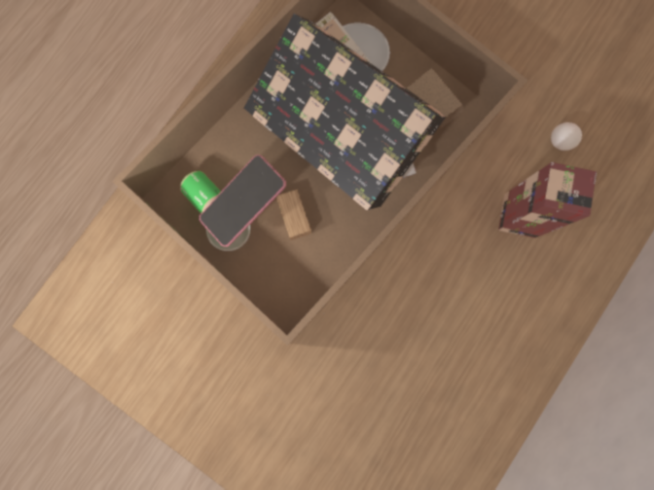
Question: distance camera the box @ column 342, row 113
In centimetres, please. Roughly is fine.
Answer: Approx. 84 cm

Question: In this picture, how far from the camera is point column 54, row 425 in centimetres? Roughly is fine.
Answer: Approx. 161 cm

Question: what's the real distance the block @ column 293, row 215 to the ball @ column 566, row 136
In centimetres, please. Roughly is fine.
Answer: Approx. 51 cm

